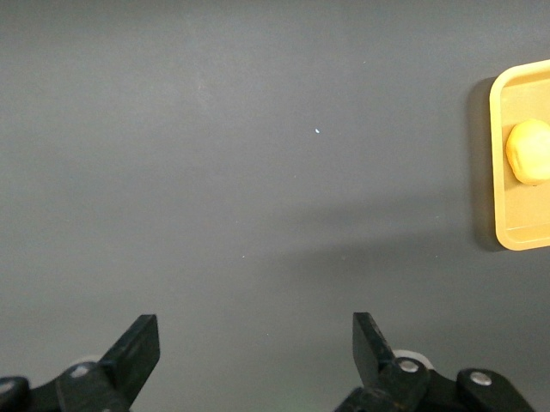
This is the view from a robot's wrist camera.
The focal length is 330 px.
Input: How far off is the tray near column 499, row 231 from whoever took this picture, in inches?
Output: 19.4 in
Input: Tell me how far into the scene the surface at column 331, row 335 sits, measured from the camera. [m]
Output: 0.560 m
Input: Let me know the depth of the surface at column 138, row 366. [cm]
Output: 12.9 cm
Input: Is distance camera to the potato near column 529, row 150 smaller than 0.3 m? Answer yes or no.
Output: no
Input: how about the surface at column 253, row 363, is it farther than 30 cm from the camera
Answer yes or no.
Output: yes
